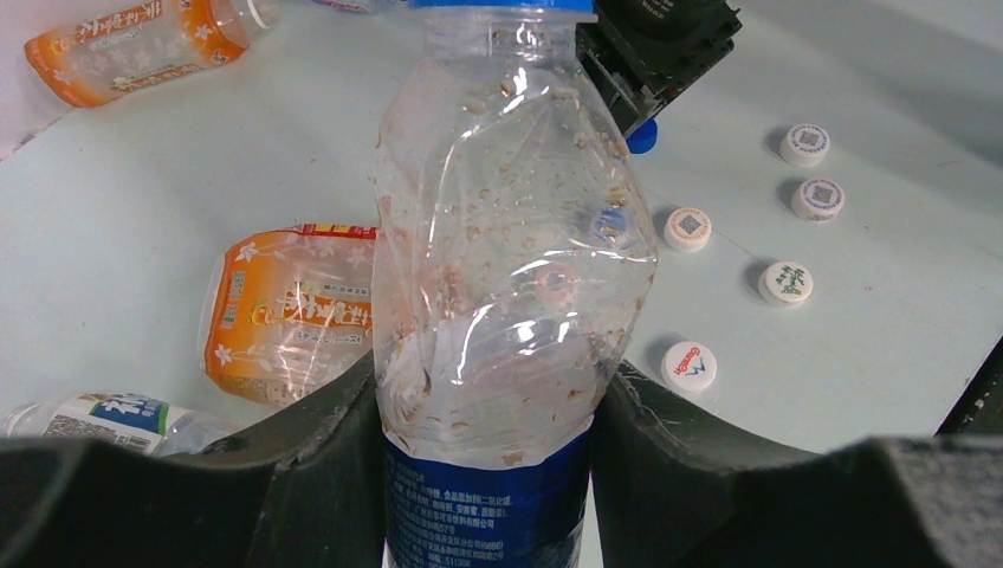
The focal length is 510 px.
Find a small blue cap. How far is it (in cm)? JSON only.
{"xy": [646, 142], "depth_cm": 37.8}
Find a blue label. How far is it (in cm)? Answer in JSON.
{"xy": [474, 517], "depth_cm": 9.3}
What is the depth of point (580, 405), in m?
0.094
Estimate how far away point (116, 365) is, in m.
0.369
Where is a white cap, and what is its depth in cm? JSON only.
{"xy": [806, 144], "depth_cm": 35.5}
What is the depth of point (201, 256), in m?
0.399
